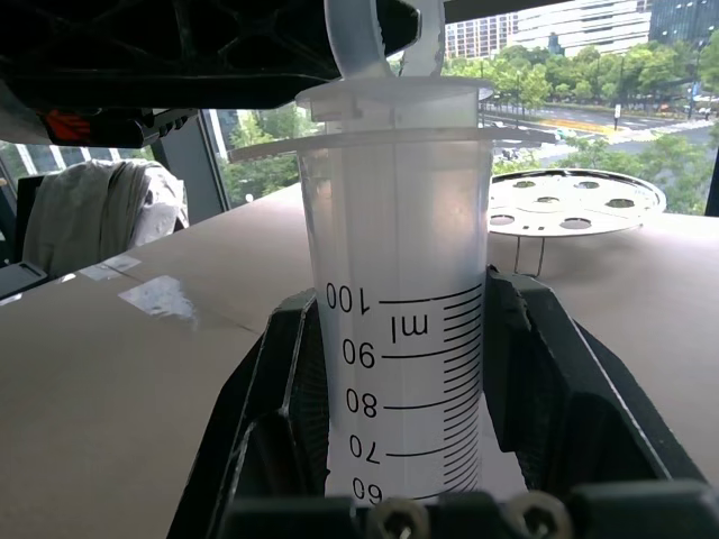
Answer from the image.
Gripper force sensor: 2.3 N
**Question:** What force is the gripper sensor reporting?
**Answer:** The gripper sensor is reporting a force of 2.3 N.

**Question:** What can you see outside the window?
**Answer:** Trees, a road and buildings

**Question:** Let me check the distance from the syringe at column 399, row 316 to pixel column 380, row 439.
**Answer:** roughly 2.7 cm

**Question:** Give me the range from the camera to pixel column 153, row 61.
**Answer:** roughly 7.5 cm

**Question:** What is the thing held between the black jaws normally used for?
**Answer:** Measuring and dispensing liquids

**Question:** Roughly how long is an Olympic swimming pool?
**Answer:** 50 metres

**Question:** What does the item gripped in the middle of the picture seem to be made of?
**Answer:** It seems to be made of translucent plastic.

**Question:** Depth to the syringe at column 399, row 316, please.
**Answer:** roughly 7.7 cm

